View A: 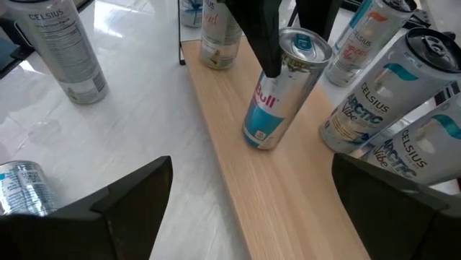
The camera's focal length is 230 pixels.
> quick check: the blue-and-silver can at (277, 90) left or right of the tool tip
right
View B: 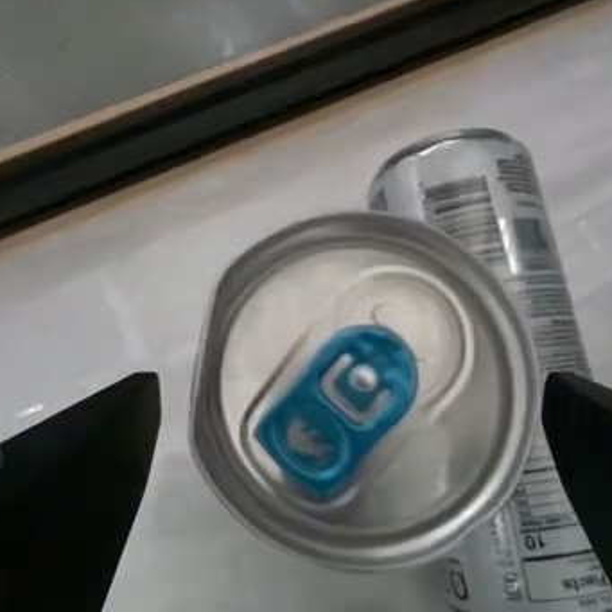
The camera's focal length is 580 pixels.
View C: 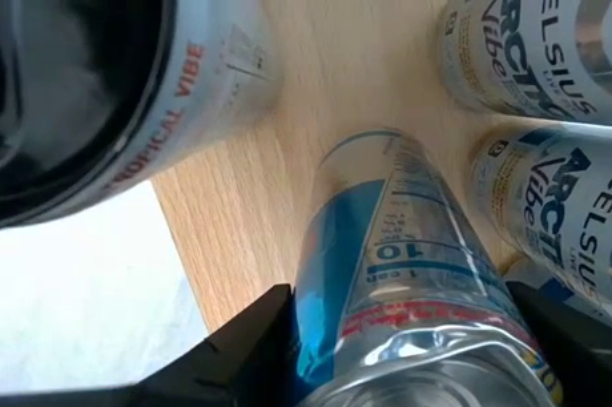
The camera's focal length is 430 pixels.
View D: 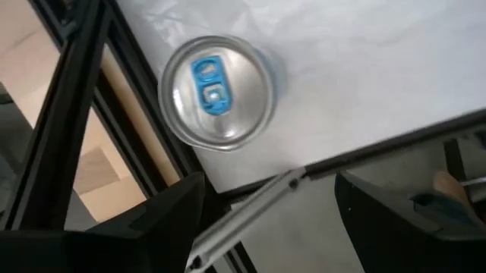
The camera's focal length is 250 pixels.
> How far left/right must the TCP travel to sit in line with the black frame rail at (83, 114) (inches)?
5 left
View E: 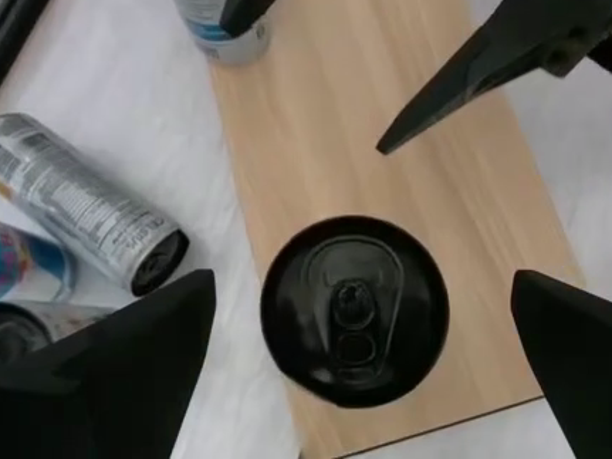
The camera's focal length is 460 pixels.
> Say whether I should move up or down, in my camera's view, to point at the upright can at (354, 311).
down
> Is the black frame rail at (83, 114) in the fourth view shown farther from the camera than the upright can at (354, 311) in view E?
yes
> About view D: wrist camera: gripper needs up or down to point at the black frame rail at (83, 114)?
up
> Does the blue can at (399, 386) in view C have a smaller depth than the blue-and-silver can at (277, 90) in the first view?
yes
